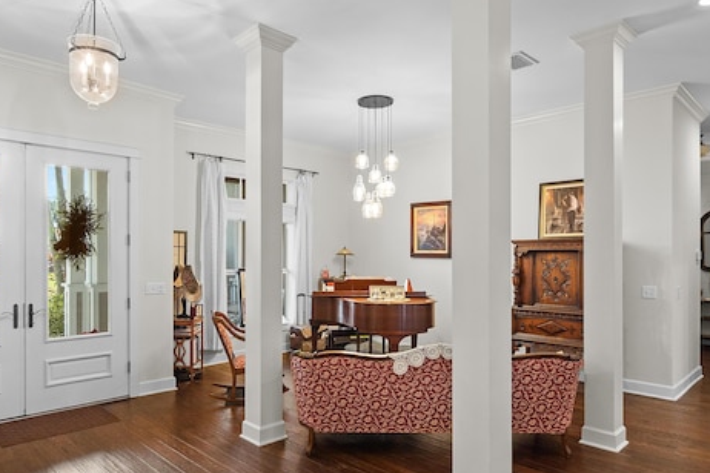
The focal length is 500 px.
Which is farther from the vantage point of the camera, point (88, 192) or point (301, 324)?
point (301, 324)

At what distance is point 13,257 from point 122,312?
1111mm

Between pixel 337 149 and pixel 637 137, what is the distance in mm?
4240

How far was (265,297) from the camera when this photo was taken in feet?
12.6

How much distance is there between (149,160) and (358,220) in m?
3.90

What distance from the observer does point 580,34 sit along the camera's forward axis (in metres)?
4.05

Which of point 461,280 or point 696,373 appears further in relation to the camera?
point 696,373

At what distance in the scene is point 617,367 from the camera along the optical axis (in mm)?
3805

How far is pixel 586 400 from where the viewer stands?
12.8 feet

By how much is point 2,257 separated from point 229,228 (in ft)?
10.1

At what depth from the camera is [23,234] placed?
4337mm

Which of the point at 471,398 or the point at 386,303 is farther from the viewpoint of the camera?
the point at 386,303

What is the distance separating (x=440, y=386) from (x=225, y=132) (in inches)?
187

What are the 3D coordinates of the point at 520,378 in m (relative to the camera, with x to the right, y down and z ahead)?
(1.15, 1.00, 3.54)

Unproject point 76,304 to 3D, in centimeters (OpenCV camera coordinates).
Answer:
(-265, 65, 465)

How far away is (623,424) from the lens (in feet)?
13.4

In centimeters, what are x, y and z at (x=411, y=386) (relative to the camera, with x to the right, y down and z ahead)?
(39, 105, 349)

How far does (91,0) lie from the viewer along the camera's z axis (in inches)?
135

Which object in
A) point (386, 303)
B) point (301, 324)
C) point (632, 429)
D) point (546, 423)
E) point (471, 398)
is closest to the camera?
point (471, 398)

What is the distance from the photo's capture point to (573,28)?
3.97 metres

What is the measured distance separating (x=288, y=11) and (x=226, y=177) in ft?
11.8

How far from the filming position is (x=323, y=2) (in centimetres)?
354

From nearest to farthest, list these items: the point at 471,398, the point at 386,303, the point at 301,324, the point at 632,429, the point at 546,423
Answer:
the point at 471,398
the point at 546,423
the point at 632,429
the point at 386,303
the point at 301,324
